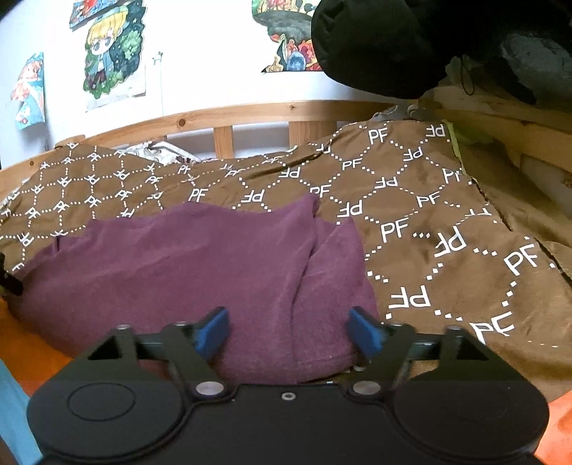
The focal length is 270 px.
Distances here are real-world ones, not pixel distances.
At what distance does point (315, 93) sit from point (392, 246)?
544 millimetres

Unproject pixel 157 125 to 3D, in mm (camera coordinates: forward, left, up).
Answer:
(598, 354, 322)

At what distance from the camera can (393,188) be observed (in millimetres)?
337

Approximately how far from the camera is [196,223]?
337 millimetres

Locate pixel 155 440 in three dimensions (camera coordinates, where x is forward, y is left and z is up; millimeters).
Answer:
(36, 26, -37)

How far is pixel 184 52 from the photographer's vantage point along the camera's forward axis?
56.0cm

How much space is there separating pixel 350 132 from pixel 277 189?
0.543ft

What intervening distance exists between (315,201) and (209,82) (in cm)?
53.4

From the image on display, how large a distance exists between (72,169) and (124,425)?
64.8 cm

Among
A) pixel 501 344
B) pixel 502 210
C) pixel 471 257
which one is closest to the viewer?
pixel 501 344

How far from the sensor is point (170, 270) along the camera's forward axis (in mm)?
260

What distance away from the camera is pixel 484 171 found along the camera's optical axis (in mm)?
303

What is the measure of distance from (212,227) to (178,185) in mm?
197

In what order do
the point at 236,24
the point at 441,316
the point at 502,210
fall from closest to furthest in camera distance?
the point at 441,316 → the point at 502,210 → the point at 236,24

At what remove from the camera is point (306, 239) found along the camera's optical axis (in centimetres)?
28.4

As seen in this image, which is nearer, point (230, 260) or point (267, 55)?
point (230, 260)

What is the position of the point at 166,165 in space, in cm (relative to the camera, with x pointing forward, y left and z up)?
(54.6, 28.1, 18.5)

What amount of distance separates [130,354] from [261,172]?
0.397 m

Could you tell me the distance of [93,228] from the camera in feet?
1.159

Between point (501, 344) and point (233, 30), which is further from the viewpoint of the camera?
point (233, 30)

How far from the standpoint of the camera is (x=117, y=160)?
1.696 feet

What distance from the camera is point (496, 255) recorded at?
170mm

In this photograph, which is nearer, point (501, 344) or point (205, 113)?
point (501, 344)
